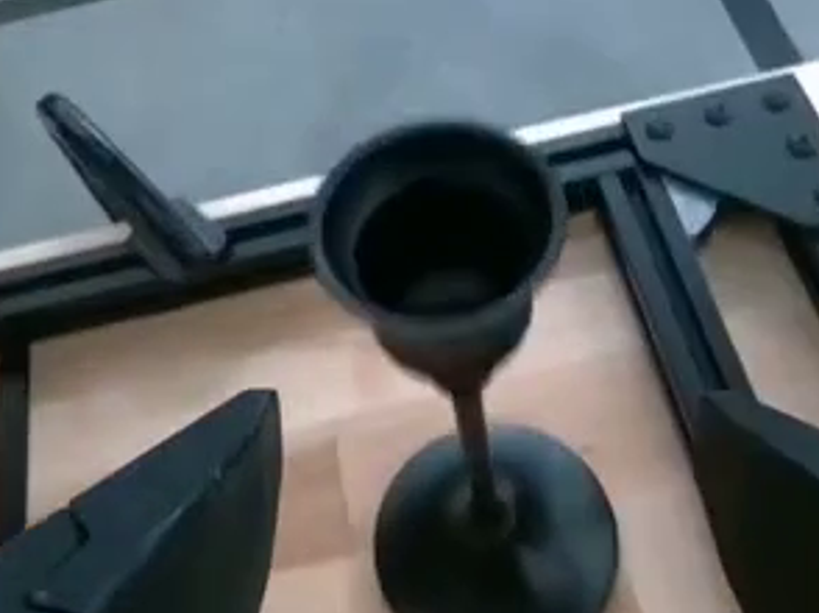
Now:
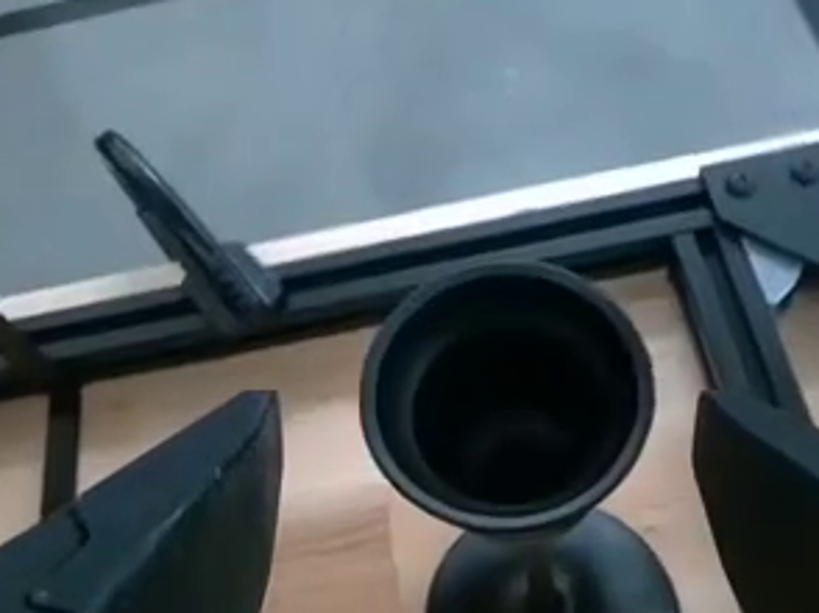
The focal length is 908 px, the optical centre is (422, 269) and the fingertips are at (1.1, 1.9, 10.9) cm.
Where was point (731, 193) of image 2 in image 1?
[651, 136]
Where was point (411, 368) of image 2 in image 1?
[352, 221]
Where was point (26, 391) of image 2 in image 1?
out of view
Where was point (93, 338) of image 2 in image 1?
[42, 294]
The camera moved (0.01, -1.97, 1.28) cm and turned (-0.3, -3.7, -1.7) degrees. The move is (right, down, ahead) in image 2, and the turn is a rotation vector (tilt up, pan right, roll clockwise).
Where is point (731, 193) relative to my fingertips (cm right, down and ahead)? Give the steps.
In image 1: (651, 136)
Lens distortion: small
Corrected for the turn = (651, 136) rotated by (0.3, 3.7, 1.7) degrees = (719, 136)
Disparity in y = 136 - 193 = -57 px
Pixels from centre = 136 - 269 = -133 px
Depth = (focal length × move down - pixels from centre × move ahead) / disparity = (908 × (-1.97) - (-133) × 1.28) / (-57) = (-1788.76 - (-170.24)) / (-57) = -1618.52 / (-57) = 28.4 cm
Right of the camera = (x - centre x) × depth / focal length = (731 - 422) × 28.4 / 908 = 9.7 cm
Down from the camera = (y - centre y) × depth / focal length = (193 - 269) × 28.4 / 908 = -2.4 cm
From the fingertips = (right, down, depth) - fingertips = (9.7, -2.4, 28.4) - (1.1, 1.9, 10.9) = (8.6, -4.3, 17.5) cm
Would closing now pinch that exact spot? no
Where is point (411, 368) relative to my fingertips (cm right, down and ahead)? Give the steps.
In image 1: (352, 221)
Lens distortion: small
Corrected for the turn = (352, 221) rotated by (0.3, 3.7, 1.7) degrees = (412, 215)
Disparity in y = 215 - 368 = -153 px
Pixels from centre = 215 - 269 = -54 px
Depth = (focal length × move down - pixels from centre × move ahead) / disparity = (908 × (-1.97) - (-54) × 1.28) / (-153) = (-1788.76 - (-69.12)) / (-153) = -1719.64 / (-153) = 11.2 cm
Right of the camera = (x - centre x) × depth / focal length = (411 - 422) × 11.2 / 908 = -0.1 cm
Down from the camera = (y - centre y) × depth / focal length = (368 - 269) × 11.2 / 908 = 1.2 cm
From the fingertips = (right, down, depth) - fingertips = (-0.1, 1.2, 11.2) - (1.1, 1.9, 10.9) = (-1.2, -0.7, 0.3) cm
Would closing now pinch that exact spot? yes
